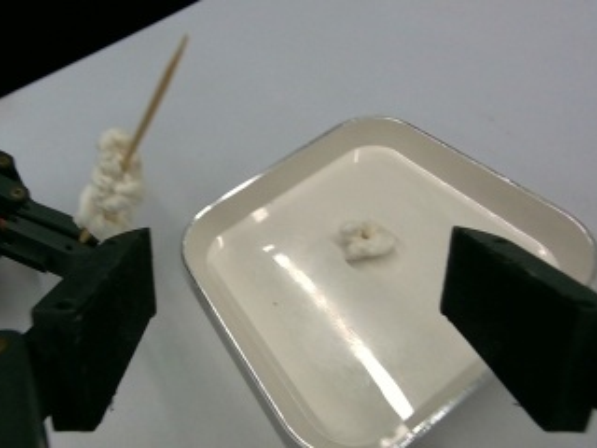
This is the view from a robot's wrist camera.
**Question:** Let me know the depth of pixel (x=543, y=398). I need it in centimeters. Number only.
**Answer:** 7.2

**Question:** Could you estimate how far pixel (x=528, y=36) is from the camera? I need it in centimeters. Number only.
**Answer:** 30.5

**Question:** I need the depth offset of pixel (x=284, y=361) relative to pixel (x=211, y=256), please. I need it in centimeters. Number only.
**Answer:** -4.4

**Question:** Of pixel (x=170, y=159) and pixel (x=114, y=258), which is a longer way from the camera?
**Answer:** pixel (x=170, y=159)

